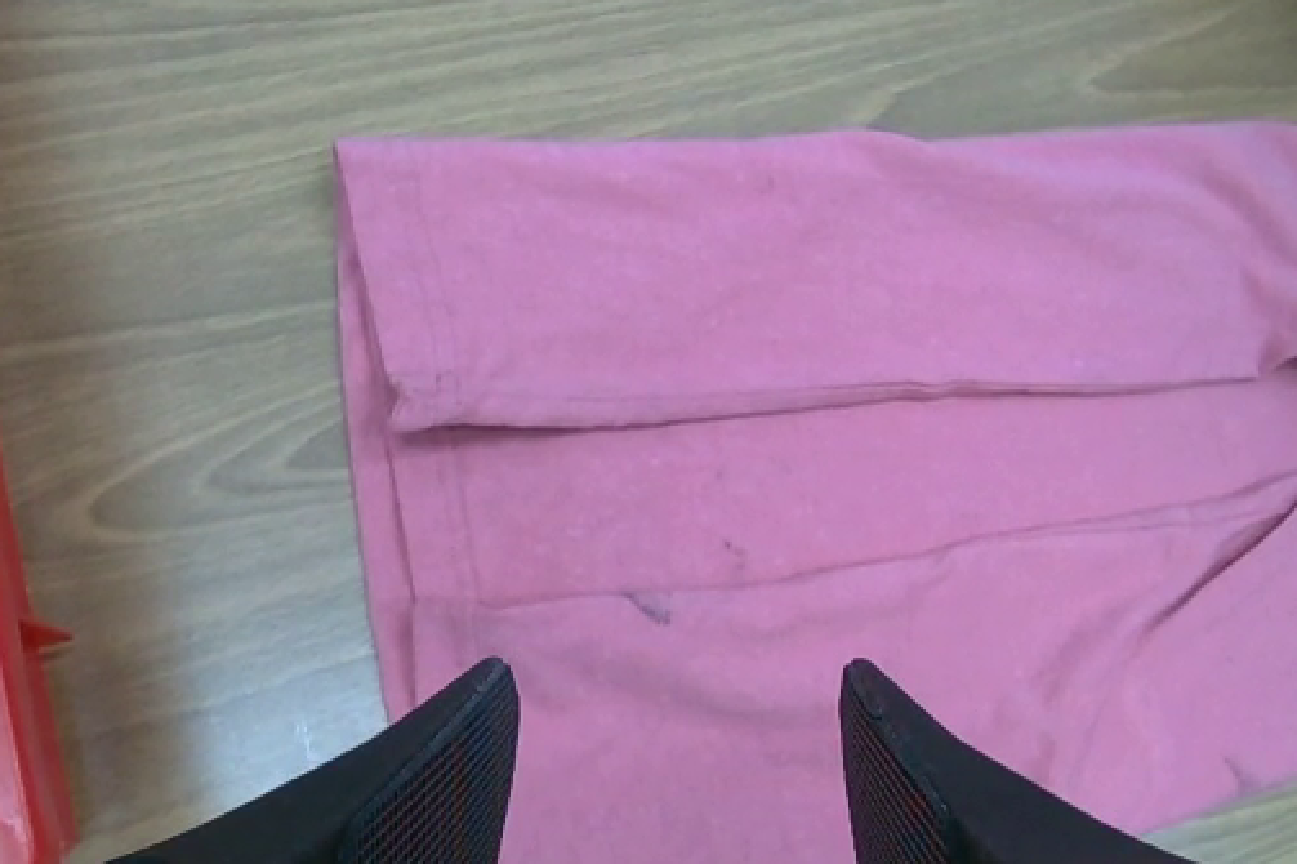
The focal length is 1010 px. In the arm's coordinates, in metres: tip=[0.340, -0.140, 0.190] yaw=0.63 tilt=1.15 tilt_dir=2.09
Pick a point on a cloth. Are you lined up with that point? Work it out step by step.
Cloth: pixel (1050, 426)
Going straight down, the gripper lands at: (568, 757)
Error right in the picture ≈ 0.174 m
Error up in the picture ≈ 0.123 m
Picture right, in the arm's axes = (cos(yaw), sin(yaw)) = (cos(0.63), sin(0.63)) = (0.808, 0.589)
Picture up, in the arm's axes = (-sin(yaw), cos(yaw)) = (-0.589, 0.808)
Move = error right × picture right + error up × picture up = 0.174 × (0.808, 0.589) + 0.123 × (-0.589, 0.808) = (0.068, 0.202) m
Goal = tip + move = (0.340, -0.140) + (0.068, 0.202) = (0.408, 0.062) m
Distance to move = √(0.068² + 0.202²) = 0.213 m
Lined up (within 0.02 m)? 0.213 ≥ 0.02, so no
